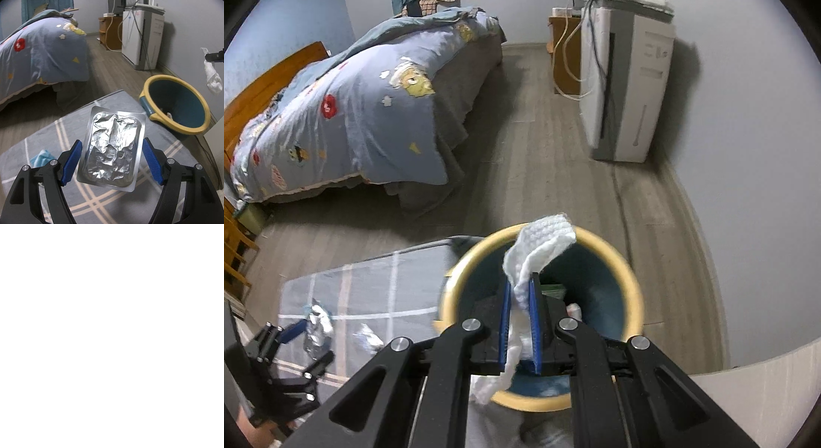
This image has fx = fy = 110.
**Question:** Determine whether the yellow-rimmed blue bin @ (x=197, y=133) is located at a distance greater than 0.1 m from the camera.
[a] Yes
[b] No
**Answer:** a

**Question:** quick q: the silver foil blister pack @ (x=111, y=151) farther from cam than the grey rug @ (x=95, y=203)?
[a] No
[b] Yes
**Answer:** a

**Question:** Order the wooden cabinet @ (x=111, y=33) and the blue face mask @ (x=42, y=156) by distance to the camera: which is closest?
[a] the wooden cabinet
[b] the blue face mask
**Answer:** b

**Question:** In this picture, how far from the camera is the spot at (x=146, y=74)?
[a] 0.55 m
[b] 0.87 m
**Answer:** b

